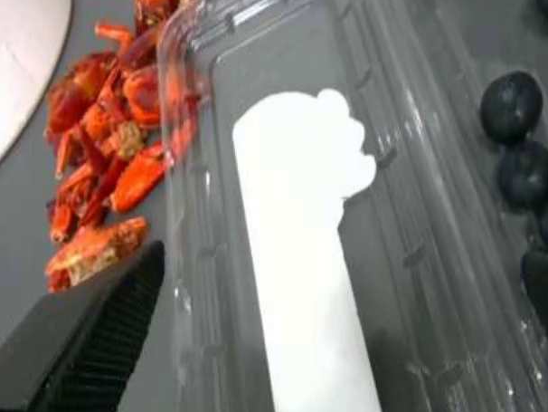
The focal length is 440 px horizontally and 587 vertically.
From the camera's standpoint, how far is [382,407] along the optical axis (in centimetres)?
14.9

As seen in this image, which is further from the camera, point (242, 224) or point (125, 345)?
point (242, 224)

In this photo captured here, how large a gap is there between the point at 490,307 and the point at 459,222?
2.7 centimetres

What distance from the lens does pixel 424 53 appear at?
19.2cm

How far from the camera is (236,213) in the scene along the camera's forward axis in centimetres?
21.6

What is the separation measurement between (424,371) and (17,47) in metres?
0.336

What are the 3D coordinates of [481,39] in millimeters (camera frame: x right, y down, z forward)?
(87, -52, 180)

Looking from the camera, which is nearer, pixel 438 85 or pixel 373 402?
pixel 373 402

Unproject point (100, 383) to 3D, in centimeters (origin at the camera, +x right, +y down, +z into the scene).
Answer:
(-3.5, 2.7, 8.9)

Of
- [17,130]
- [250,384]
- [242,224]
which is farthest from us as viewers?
[17,130]

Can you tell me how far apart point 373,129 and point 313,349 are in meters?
0.081

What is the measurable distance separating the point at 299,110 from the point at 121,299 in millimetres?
117

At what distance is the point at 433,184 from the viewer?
168 millimetres

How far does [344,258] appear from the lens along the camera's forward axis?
177mm

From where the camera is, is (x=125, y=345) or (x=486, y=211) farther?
(x=486, y=211)

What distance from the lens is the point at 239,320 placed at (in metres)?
0.193

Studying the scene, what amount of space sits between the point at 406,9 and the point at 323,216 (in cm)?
9.2

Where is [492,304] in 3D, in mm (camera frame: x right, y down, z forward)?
(74, 25, 142)

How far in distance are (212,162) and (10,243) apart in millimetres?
174

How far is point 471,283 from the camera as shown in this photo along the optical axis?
0.148 metres

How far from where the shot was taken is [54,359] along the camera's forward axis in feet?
0.256

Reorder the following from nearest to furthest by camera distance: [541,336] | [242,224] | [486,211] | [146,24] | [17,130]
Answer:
[541,336], [486,211], [242,224], [146,24], [17,130]

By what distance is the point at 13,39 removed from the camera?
337 mm
